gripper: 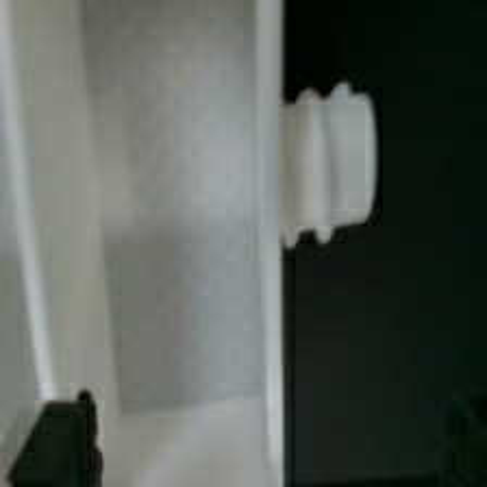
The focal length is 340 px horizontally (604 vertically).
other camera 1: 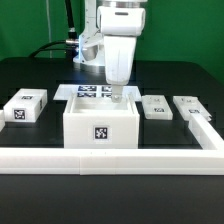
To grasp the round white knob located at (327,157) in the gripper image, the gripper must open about 2.7 cm.
